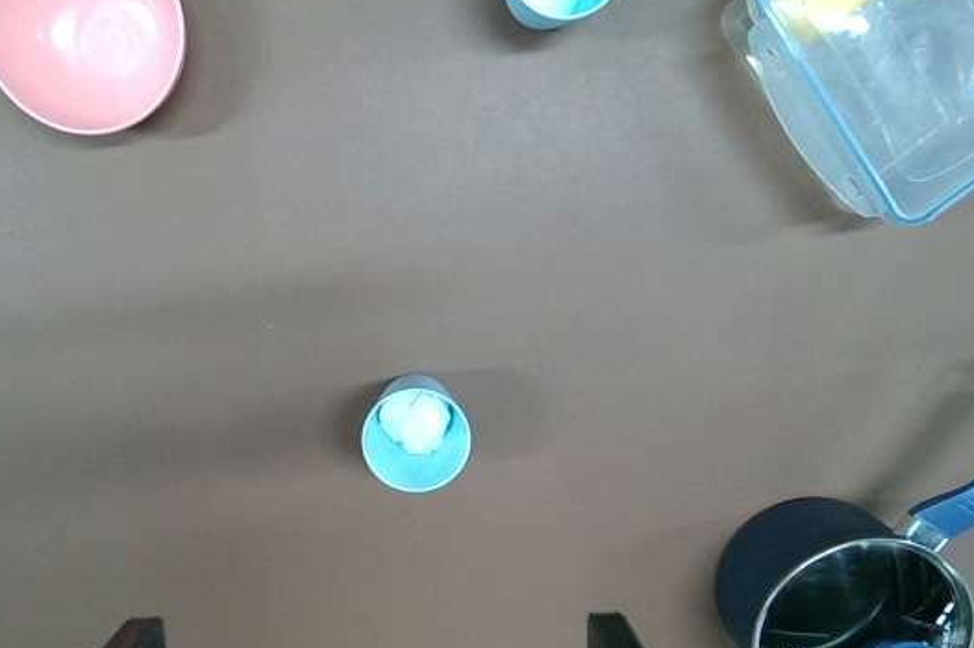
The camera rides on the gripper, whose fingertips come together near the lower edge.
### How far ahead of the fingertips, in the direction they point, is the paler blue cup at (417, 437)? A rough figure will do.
15 inches or so.

